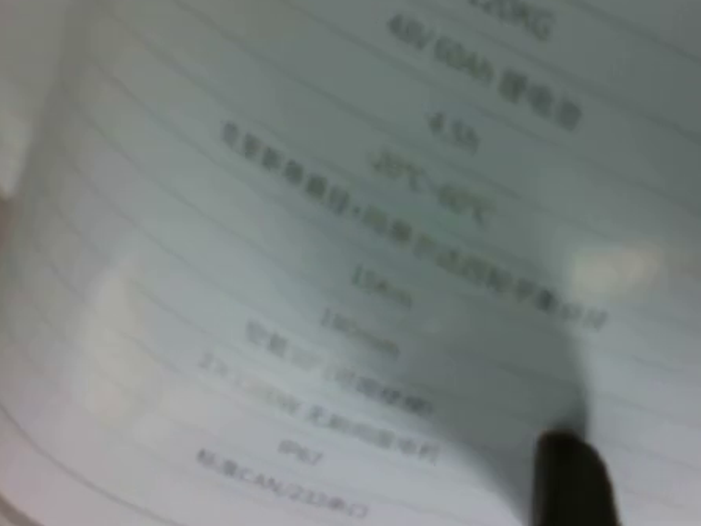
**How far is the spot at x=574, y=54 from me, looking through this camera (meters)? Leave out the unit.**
0.126

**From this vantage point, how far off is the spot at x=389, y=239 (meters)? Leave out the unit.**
0.136

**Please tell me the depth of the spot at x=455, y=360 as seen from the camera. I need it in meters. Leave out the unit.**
0.140

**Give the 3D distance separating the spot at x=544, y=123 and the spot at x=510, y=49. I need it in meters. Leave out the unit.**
0.011

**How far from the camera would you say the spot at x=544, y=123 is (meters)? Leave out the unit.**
0.128

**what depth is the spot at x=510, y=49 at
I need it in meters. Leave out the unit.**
0.127

